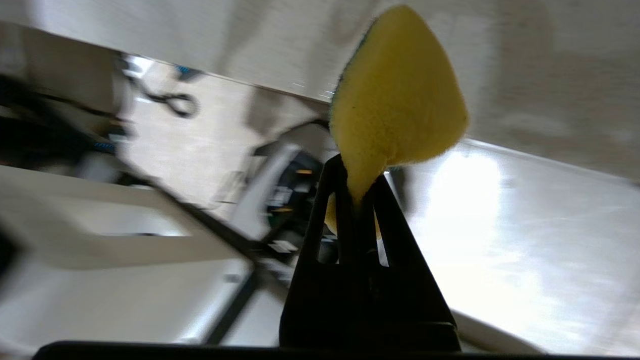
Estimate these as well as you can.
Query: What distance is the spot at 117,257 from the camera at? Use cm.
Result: 25.0
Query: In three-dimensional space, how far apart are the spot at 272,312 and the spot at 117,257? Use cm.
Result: 19.7
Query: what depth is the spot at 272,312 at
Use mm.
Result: 388
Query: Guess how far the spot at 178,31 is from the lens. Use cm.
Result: 33.6
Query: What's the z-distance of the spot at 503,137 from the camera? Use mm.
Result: 243
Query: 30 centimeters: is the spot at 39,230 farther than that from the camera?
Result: no
